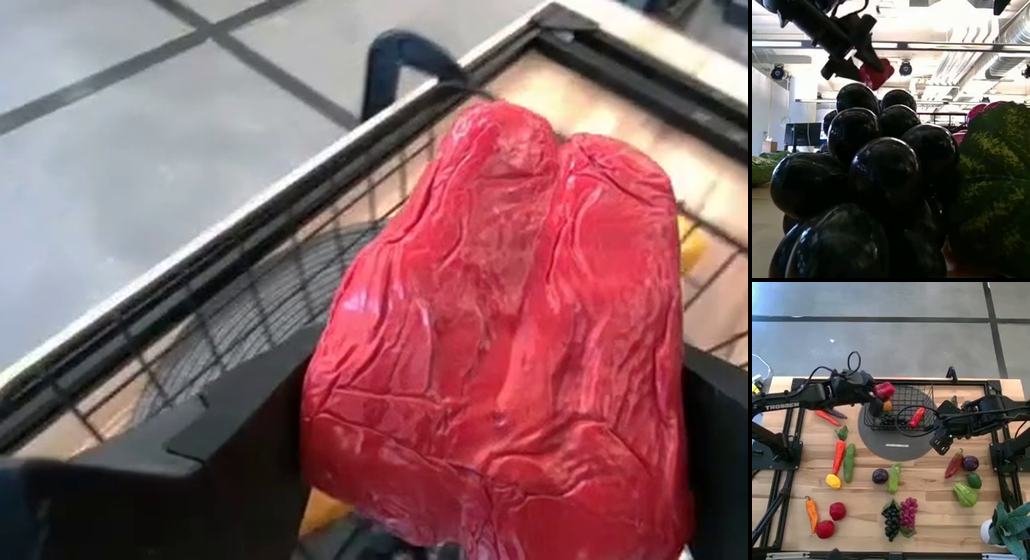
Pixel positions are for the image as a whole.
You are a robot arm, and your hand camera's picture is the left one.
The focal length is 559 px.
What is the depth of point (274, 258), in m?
0.374
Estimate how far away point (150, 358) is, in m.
0.319
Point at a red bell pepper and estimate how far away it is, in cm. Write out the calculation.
Location: (506, 354)
Endpoints: (326, 331), (681, 331)
Span in the image = 681 - 326 = 355 px
Real span ≈ 5.5 cm
Distance = focal length · real span / span in the image = 559 · 5.5 / 355 = 8.7 cm
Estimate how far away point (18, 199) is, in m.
1.368
